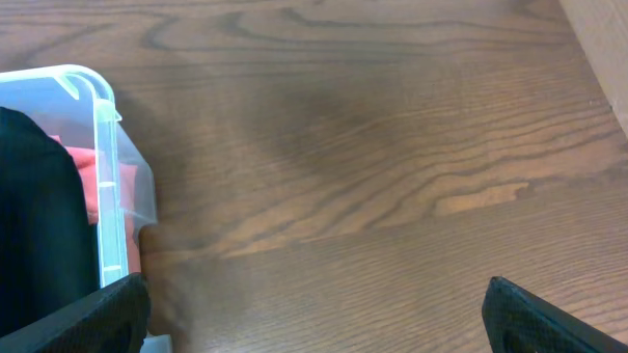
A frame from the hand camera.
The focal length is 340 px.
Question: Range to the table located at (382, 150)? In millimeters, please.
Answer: Close to 377 mm.

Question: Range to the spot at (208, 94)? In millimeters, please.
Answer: Close to 376 mm.

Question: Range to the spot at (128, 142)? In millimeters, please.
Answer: Close to 280 mm.

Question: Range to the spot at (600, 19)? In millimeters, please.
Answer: Close to 428 mm.

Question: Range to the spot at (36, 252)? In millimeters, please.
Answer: Close to 214 mm.

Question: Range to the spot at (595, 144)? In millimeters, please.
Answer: Close to 407 mm.

